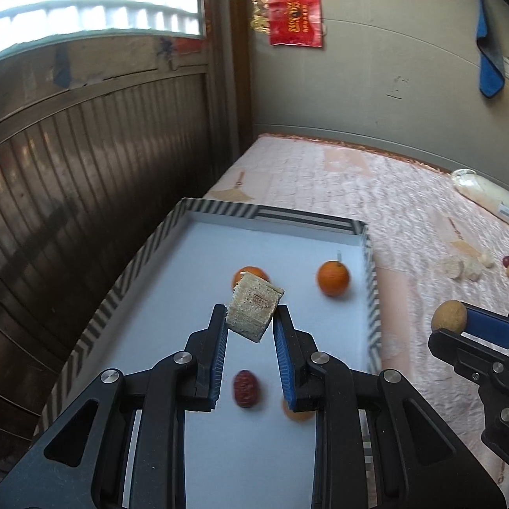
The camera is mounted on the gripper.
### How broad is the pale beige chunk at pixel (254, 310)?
0.020 m

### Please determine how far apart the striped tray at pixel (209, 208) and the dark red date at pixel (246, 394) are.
0.215 m

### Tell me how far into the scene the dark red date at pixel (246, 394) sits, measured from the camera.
0.147 m

